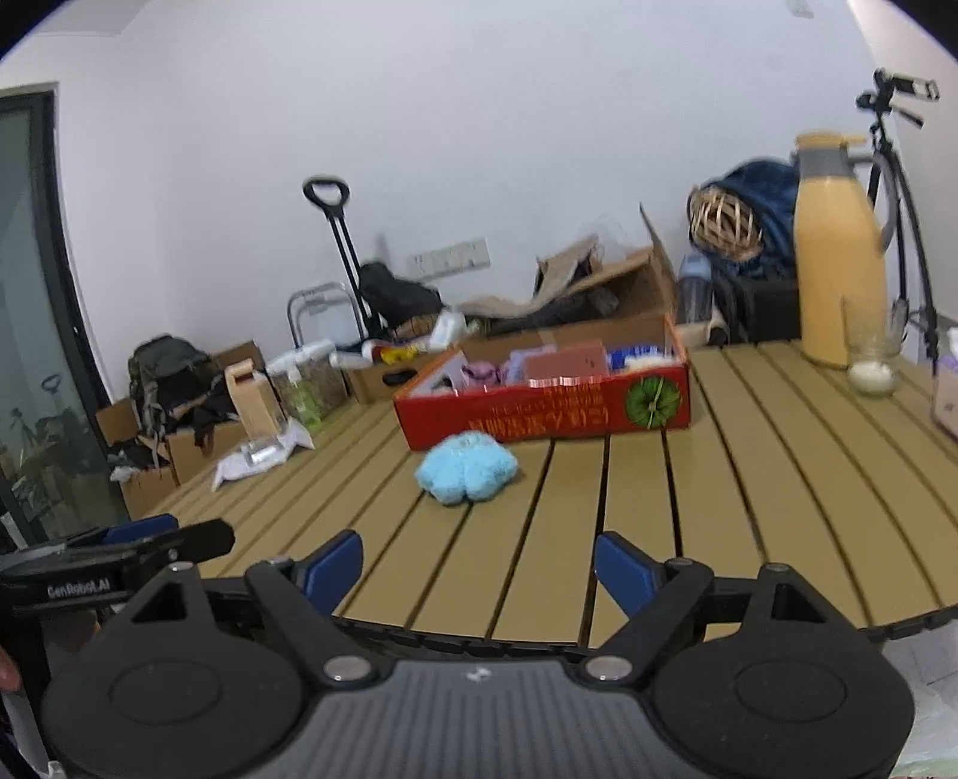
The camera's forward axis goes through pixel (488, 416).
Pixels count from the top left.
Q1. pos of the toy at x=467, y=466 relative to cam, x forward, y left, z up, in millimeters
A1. 404, 12, -30

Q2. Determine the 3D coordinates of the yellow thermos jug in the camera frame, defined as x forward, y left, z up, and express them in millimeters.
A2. 372, -438, 234

